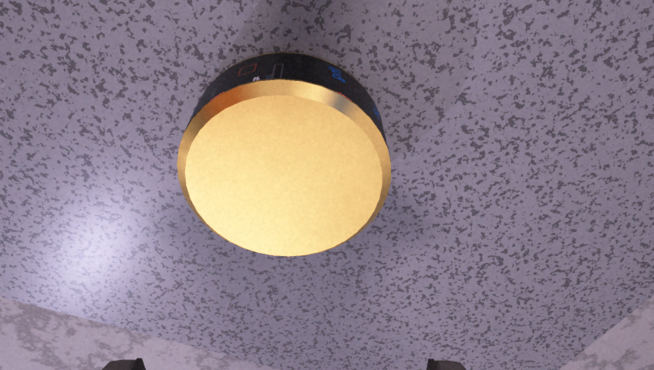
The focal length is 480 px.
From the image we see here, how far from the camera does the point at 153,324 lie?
0.290 metres

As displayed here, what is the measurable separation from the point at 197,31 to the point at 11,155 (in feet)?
0.359

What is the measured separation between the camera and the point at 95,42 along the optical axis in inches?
7.43

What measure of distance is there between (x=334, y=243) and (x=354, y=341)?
12.2cm

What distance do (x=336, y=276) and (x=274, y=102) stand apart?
13.1 centimetres

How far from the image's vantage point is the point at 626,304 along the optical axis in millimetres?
285

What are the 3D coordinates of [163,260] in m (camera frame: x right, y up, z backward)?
(-0.089, -0.041, -0.259)

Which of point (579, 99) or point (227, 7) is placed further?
point (579, 99)

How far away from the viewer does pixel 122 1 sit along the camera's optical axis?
0.180m

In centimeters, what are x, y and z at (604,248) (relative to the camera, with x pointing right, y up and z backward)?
(15.0, -3.4, -25.8)

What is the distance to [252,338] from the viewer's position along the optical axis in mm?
299

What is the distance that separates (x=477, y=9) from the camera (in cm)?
18.4

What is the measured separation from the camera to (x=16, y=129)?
8.31 inches

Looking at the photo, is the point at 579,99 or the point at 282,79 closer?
the point at 282,79

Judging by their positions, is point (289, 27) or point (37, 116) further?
point (37, 116)

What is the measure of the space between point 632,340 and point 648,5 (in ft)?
0.726

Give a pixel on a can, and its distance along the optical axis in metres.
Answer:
(285, 156), 0.180 metres

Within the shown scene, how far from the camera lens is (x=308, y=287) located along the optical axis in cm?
27.3
